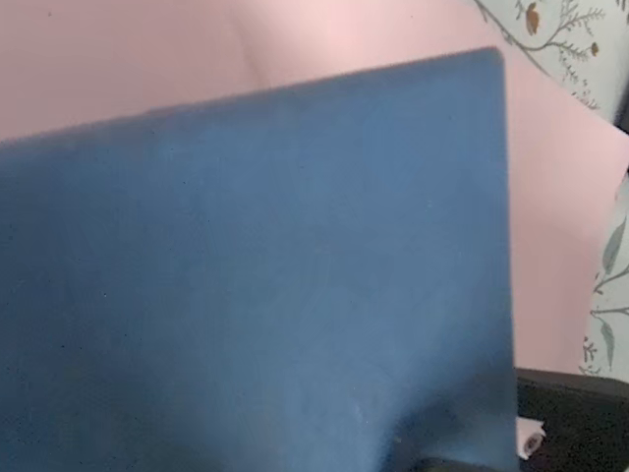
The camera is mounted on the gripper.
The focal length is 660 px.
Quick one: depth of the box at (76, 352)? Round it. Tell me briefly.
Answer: About 7 centimeters.
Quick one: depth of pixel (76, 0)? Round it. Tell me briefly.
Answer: About 15 centimeters.
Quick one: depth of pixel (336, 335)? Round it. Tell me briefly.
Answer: About 11 centimeters.
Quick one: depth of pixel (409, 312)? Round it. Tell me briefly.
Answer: About 12 centimeters.
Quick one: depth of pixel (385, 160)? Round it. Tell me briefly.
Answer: About 12 centimeters.
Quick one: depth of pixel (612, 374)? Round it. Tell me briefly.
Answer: About 41 centimeters.
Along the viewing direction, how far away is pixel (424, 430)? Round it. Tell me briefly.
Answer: The depth is 13 centimeters.
